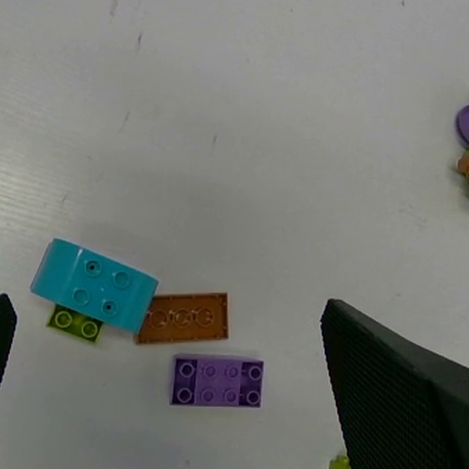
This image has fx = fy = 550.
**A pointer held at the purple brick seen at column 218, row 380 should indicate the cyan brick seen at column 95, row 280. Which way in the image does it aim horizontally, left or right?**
left

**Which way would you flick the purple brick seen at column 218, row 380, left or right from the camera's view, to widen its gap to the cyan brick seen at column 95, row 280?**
right

